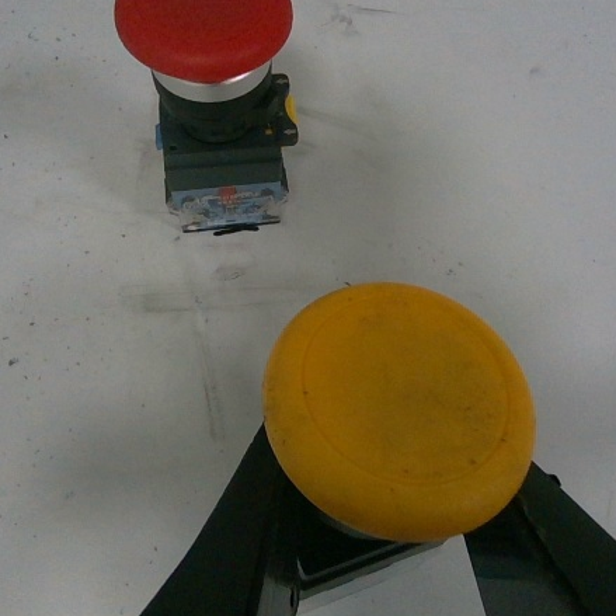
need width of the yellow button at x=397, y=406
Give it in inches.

1.4 inches.

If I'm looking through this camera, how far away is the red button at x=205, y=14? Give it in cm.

12.2 centimeters.

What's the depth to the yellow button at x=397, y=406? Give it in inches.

2.8 inches.

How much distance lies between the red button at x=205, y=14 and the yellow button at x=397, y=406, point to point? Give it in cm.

9.7 centimeters.

